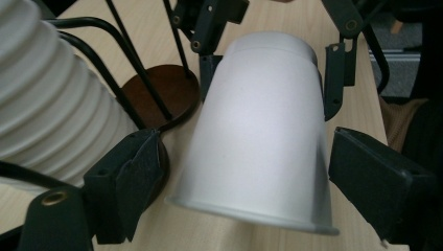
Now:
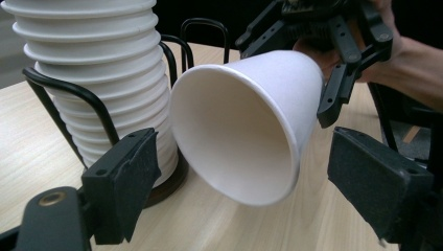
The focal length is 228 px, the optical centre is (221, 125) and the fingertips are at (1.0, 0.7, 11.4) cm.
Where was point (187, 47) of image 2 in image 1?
[115, 30]
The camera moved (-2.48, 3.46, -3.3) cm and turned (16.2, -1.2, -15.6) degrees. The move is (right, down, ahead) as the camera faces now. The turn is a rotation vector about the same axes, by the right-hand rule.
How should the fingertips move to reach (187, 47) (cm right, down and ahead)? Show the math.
Match in image 1: (115, 30)
Lens distortion: small
Corrected for the turn = (115, 30) rotated by (-16.2, 1.2, 15.6) degrees = (148, 78)
Parallax in x = 148 - 187 = -39 px
Pixels from centre = 148 - 221 = -73 px
Depth = (focal length * move right - pixels from centre * move ahead) / parallax = (228 * (-2.48) - (-73) * (-3.3)) / (-39) = (-565.44 - 240.9) / (-39) = -806.34 / (-39) = 20.7 cm
Right of the camera = (x - centre x) * depth / focal length = (187 - 221) * 20.7 / 228 = -3.1 cm
Down from the camera = (y - centre y) * depth / focal length = (47 - 125) * 20.7 / 228 = -7.1 cm
From the fingertips = (right, down, depth) - fingertips = (-3.1, -7.1, 20.7) - (1.0, 0.7, 11.4) = (-4.1, -7.8, 9.3) cm
Between the fingers? no
